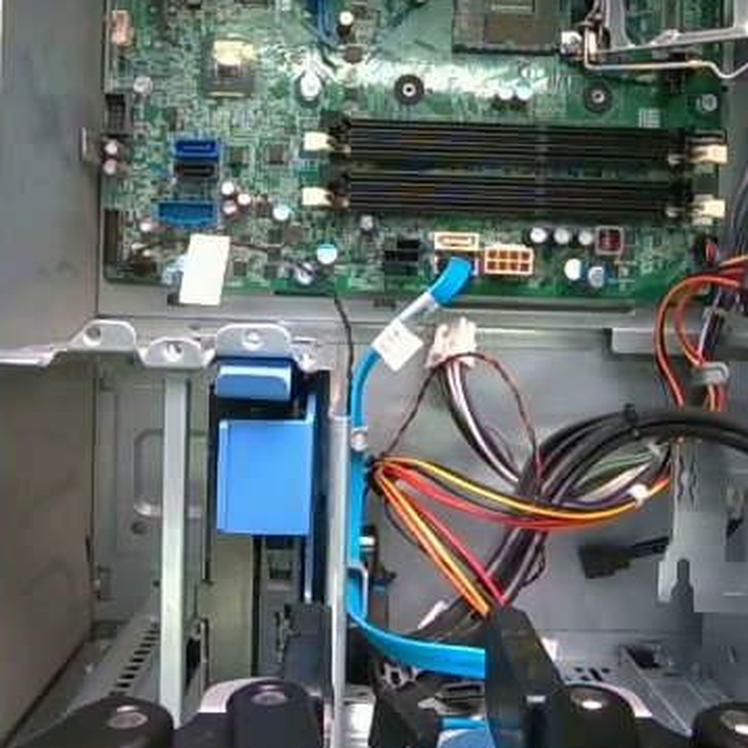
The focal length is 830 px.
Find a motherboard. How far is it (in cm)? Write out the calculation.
Position in the image: (354, 86)
Opposite edges: (107, 55), (684, 55)
Size in pixels = 684 - 107 = 577 px
Physical size ≈ 22.5 cm
Distance = focal length × physical size / size in pixels = 830 × 22.5 / 577 = 32.4 cm
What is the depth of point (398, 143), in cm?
32.0
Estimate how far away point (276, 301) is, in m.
0.329
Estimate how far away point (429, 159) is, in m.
0.319
